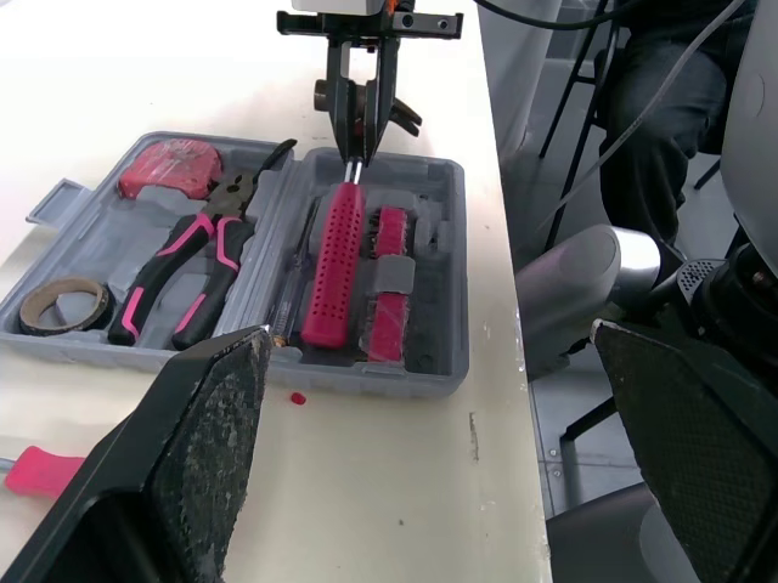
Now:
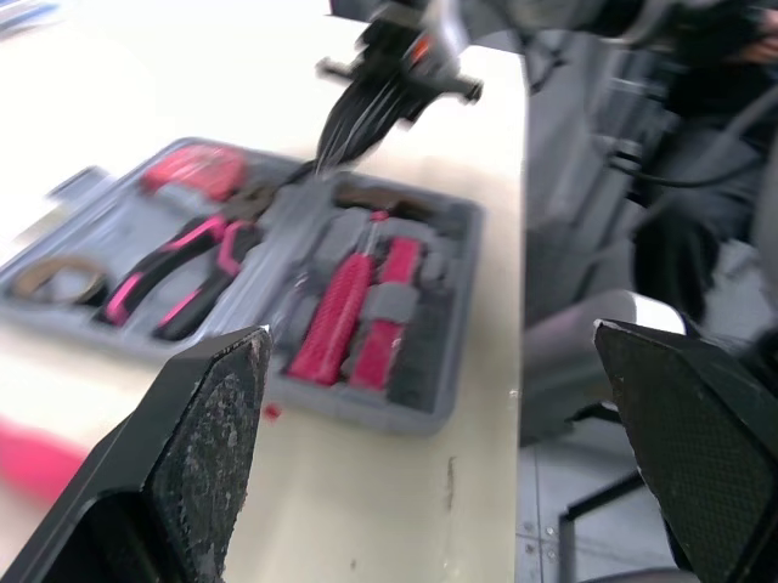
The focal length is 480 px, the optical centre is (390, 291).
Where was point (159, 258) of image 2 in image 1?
[158, 266]
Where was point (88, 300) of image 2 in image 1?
[95, 322]
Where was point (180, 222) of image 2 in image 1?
[168, 226]
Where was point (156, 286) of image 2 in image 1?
[158, 295]
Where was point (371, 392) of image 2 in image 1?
[390, 365]
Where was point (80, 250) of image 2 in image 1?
[75, 271]
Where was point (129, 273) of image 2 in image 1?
[131, 287]
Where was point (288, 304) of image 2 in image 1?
[293, 293]
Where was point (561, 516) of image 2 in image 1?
[561, 438]
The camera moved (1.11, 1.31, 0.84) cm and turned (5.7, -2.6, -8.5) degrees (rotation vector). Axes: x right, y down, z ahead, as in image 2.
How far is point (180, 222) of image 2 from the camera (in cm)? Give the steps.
Match in image 1: (168, 226)
Lens distortion: small
With the camera's turn undone = (168, 226) rotated by (-5.7, 2.6, 8.5) degrees = (204, 245)
Disparity in x = 204 - 180 = 24 px
Pixels from centre = 204 - 390 = -186 px
Depth = (focal length * move right - pixels from centre * move ahead) / disparity = (480 * 1.11 - (-186) * 0.84) / 24 = (532.8 - (-156.24)) / 24 = 689.04 / 24 = 28.7 cm
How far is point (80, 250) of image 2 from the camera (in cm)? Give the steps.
Match in image 1: (75, 271)
Lens distortion: small
With the camera's turn undone = (75, 271) rotated by (-5.7, 2.6, 8.5) degrees = (109, 275)
Disparity in x = 109 - 80 = 29 px
Pixels from centre = 109 - 390 = -281 px
Depth = (focal length * move right - pixels from centre * move ahead) / disparity = (480 * 1.11 - (-281) * 0.84) / 29 = (532.8 - (-236.04)) / 29 = 768.84 / 29 = 26.5 cm
